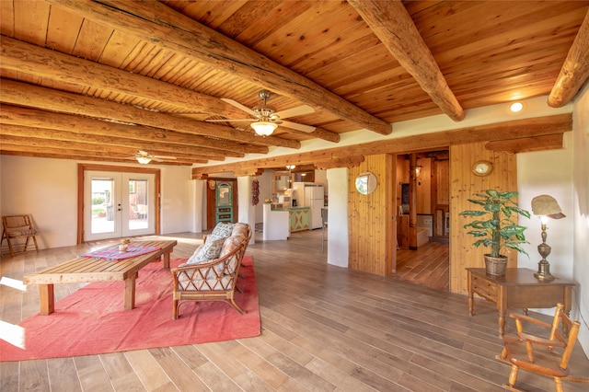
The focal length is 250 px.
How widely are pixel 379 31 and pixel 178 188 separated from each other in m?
9.07

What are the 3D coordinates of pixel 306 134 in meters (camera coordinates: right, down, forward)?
(0.22, -1.17, 4.73)

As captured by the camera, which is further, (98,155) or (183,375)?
(98,155)

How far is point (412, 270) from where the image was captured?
4.83m

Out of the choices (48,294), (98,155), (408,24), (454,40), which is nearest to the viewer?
(408,24)

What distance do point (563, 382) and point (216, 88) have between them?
427 centimetres

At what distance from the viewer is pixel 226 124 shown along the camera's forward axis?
14.3ft

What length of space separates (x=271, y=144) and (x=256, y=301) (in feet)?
10.0

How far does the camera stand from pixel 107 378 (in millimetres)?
1966

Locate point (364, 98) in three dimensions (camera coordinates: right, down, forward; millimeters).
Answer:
(895, -1245, 3143)

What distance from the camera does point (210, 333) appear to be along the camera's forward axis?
2.60 meters

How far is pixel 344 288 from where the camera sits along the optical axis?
3.90 metres

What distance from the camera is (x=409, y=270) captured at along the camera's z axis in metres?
4.84

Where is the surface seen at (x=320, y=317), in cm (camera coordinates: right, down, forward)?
(32, 147, 297)

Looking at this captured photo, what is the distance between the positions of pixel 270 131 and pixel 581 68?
2751mm

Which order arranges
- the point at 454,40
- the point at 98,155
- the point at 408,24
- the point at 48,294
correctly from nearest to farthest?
the point at 408,24 → the point at 454,40 → the point at 48,294 → the point at 98,155

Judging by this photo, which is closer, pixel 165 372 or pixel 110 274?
pixel 165 372

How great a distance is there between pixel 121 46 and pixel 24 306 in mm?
3531

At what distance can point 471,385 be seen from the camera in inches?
75.5

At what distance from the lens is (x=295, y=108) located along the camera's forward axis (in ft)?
8.80

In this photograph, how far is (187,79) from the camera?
2.66 metres

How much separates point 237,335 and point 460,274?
10.7 feet
